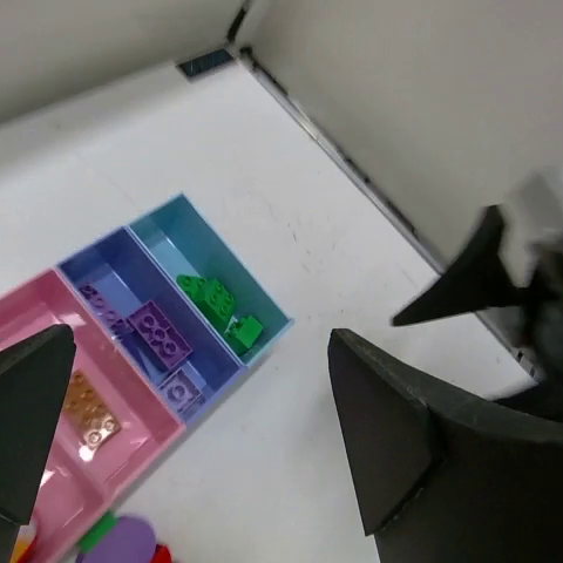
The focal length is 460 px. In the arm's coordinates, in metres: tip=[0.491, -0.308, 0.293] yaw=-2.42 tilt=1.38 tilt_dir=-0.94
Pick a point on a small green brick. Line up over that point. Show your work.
Small green brick: at (243, 333)
Where the gripper would land: (65, 450)
Error right in the picture: about 0.151 m
Error up in the picture: about 0.117 m
Picture right, in the arm's axes = (cos(yaw), sin(yaw)) = (cos(-2.42), sin(-2.42)) = (-0.751, -0.661)
Picture up, in the arm's axes = (-sin(yaw), cos(yaw)) = (0.661, -0.751)
Move = error right * picture right + error up * picture up = 0.151 * (-0.751, -0.661) + 0.117 * (0.661, -0.751) = (-0.036, -0.188) m
Target = tip + move = (0.491, -0.308) + (-0.036, -0.188) = (0.455, -0.496) m
Distance to move = sqrt((-0.036)^2 + (-0.188)^2) = 0.191 m
Lined up to begin with (within 0.02 m)? 0.191 >= 0.02, so no
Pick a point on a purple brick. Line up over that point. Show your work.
Purple brick: at (149, 321)
Where the gripper would land: (65, 450)
Error right in the picture: about 0.058 m
Error up in the picture: about 0.119 m
Picture right, in the arm's axes = (cos(yaw), sin(yaw)) = (cos(-2.42), sin(-2.42)) = (-0.751, -0.661)
Picture up, in the arm's axes = (-sin(yaw), cos(yaw)) = (0.661, -0.751)
Move = error right * picture right + error up * picture up = 0.058 * (-0.751, -0.661) + 0.119 * (0.661, -0.751) = (0.035, -0.128) m
Target = tip + move = (0.491, -0.308) + (0.035, -0.128) = (0.526, -0.436) m
Distance to move = sqrt(0.035^2 + (-0.128)^2) = 0.133 m
Lined up to begin with (within 0.02 m)? 0.133 >= 0.02, so no
